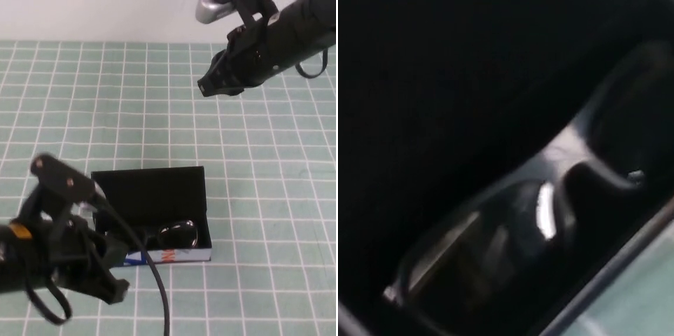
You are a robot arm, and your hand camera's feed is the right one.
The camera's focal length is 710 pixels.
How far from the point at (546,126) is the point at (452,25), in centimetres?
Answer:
That's roughly 4.2 cm.
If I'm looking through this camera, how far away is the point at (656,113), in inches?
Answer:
It's 9.4 in away.
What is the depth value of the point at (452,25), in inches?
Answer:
Maybe 8.8 in.
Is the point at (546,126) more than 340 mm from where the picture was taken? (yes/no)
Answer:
no
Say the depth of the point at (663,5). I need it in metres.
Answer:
0.261 m or so.
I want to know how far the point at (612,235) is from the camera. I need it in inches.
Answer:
8.6 in or so.
